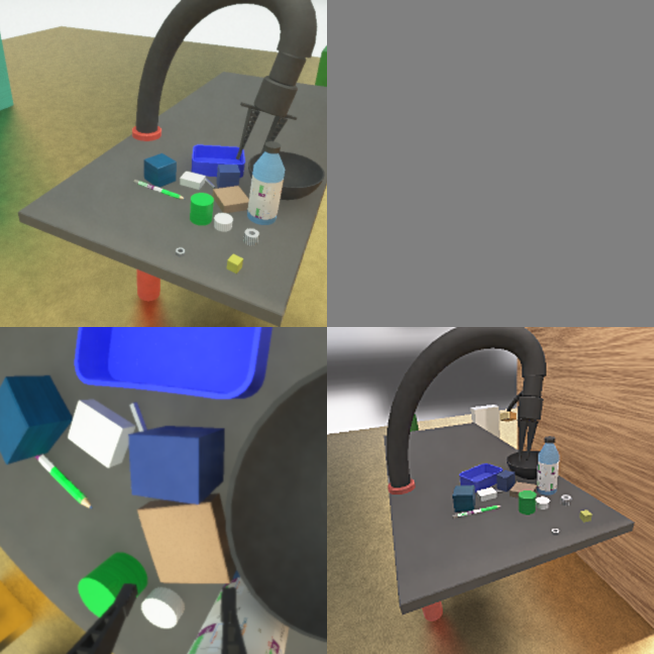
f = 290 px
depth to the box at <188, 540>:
215 millimetres
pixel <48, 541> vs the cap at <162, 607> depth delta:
88 millimetres
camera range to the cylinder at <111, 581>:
244 millimetres
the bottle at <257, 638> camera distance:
150 millimetres
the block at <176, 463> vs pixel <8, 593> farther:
pixel <8, 593>
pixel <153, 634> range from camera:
308 millimetres
